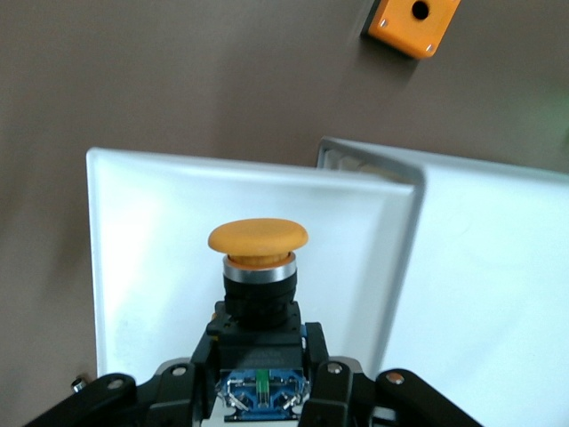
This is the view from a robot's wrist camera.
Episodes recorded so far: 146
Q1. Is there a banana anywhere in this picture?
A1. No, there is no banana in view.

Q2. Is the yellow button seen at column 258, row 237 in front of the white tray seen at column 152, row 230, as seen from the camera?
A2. Yes.

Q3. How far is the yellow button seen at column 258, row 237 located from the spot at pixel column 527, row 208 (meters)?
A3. ~0.193 m.

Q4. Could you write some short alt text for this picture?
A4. A robot gripper with an orange-yellow dome-shaped tip hovers over white trays on a brownish-grey surface.

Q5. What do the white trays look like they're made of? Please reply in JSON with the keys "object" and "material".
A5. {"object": "white trays", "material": "plastic"}

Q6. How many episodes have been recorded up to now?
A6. So far, 146 episodes have been recorded.

